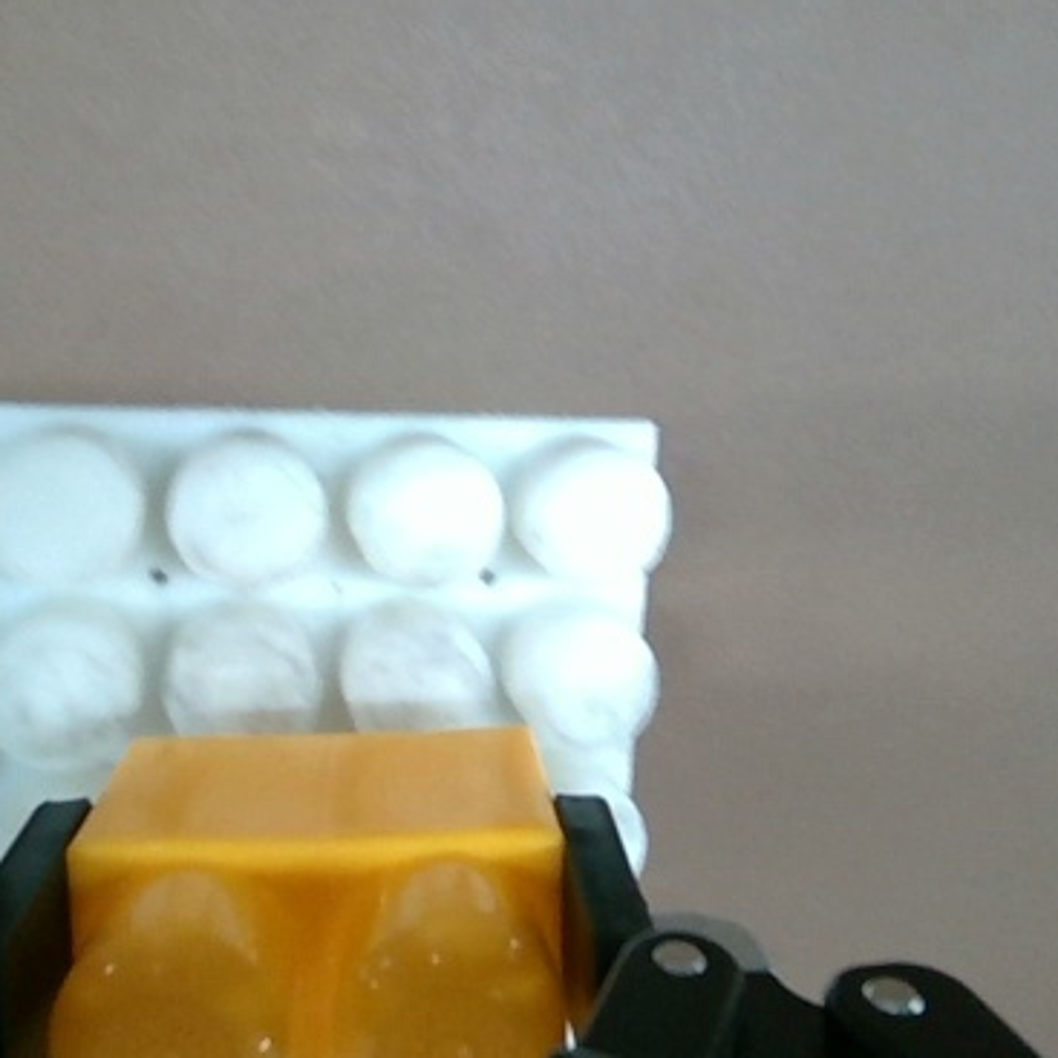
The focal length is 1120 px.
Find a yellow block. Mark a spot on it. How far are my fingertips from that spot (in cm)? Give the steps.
Where the fingertips would meet: at (325, 847), depth ≈ 16.4 cm
Yellow block: at (301, 900), depth ≈ 13.3 cm
Forward = object depth − fingertip depth = 13.3 − 16.4 = -3.1 cm
Right of the fingertips ≈ -0.1 cm
Down from the fingertips ≈ -0.5 cm
Distance = √(forward² + right² + down²) = √((-3.1)² + (-0.1)² + (-0.5)²) = 3.1 cm
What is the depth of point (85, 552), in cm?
19.1
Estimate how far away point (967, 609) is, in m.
0.24
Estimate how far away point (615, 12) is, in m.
0.21
